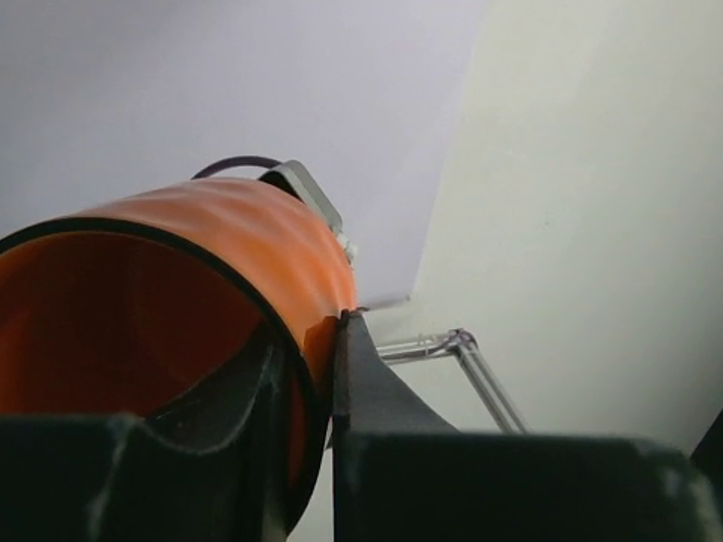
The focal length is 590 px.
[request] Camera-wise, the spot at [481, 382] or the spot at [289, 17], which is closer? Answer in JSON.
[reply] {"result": "spot at [289, 17]"}
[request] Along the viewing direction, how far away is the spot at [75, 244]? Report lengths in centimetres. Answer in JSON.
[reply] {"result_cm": 14.8}
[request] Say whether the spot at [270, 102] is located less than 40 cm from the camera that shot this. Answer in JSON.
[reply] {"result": false}
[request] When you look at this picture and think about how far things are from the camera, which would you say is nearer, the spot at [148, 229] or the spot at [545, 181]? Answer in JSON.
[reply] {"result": "spot at [148, 229]"}
